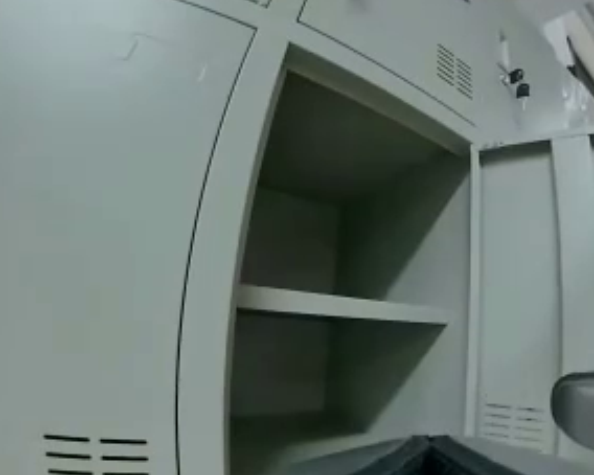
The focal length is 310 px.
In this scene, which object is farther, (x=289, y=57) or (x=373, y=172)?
(x=373, y=172)

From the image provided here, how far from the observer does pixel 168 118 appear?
0.231 metres

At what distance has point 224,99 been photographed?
247 mm

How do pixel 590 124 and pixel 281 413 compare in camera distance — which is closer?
pixel 281 413

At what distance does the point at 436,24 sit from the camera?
0.371m

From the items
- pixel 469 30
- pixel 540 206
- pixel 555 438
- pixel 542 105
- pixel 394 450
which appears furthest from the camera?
pixel 542 105

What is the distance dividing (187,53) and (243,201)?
0.413ft

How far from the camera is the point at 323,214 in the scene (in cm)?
71.3

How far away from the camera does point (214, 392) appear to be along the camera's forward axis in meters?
0.202

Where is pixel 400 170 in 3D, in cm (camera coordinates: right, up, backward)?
(16.1, 11.3, -49.7)

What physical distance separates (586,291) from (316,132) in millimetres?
394

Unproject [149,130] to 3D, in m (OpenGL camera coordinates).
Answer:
(-0.103, 0.072, -0.224)

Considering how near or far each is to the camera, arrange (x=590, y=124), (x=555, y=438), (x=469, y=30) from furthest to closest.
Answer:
(x=590, y=124), (x=469, y=30), (x=555, y=438)

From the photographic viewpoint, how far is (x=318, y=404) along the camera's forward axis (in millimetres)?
617

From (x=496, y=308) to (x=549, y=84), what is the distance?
0.552 meters

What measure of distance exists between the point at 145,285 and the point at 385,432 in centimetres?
40.6

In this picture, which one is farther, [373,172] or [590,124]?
[590,124]

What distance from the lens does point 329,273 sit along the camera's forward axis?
2.258 ft

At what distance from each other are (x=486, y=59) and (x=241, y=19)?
0.370 metres

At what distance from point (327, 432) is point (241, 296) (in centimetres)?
36.5

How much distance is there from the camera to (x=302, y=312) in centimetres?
28.5

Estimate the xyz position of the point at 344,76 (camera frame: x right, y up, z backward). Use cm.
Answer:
(3.7, 15.8, -30.2)

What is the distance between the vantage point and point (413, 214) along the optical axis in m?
0.471
